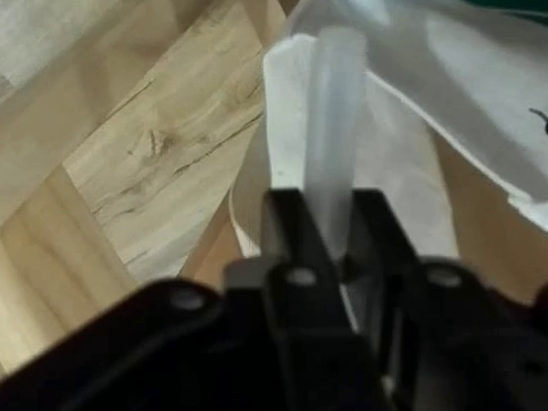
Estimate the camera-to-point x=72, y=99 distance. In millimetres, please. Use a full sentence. The camera is separated from point x=72, y=99 by 321 mm.
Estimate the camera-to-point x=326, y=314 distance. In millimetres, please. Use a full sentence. The camera is separated from point x=326, y=314 by 121 mm.
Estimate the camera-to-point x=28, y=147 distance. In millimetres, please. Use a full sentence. The camera is separated from point x=28, y=147 by 295 mm.
